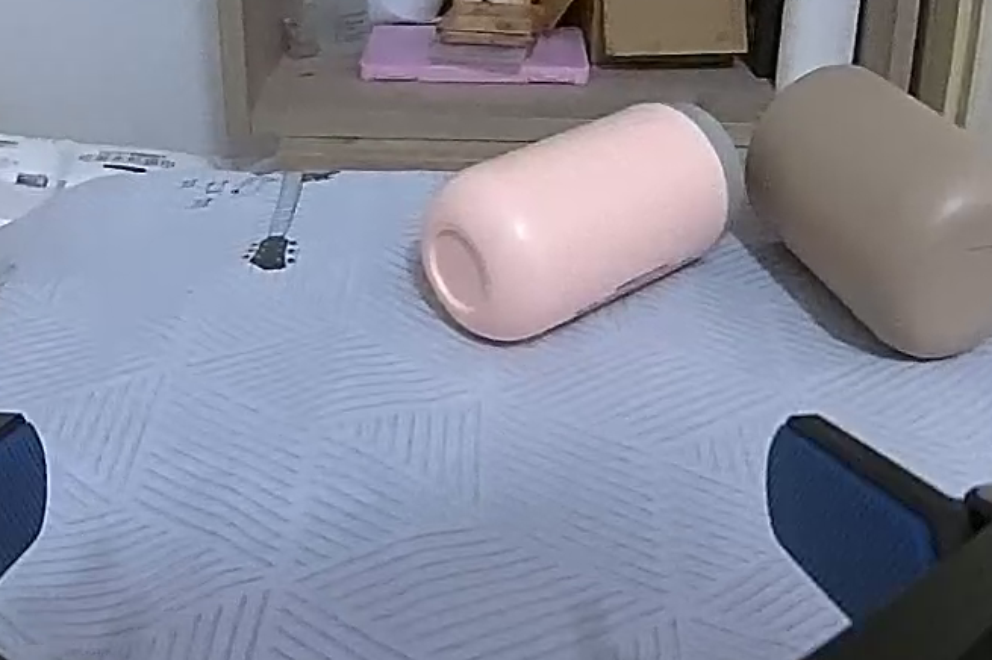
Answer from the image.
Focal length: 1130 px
[request] From the camera's viewpoint, should the pink cup @ (574,220) be moved right or left to close the sideways gap to the taupe cup @ (894,212)?
1. left
2. right
[reply] 2. right
[request] Does nudging the taupe cup @ (894,212) toward the right edge of the picture mean closing in on the pink cup @ (574,220) sideways?
1. yes
2. no
[reply] 2. no
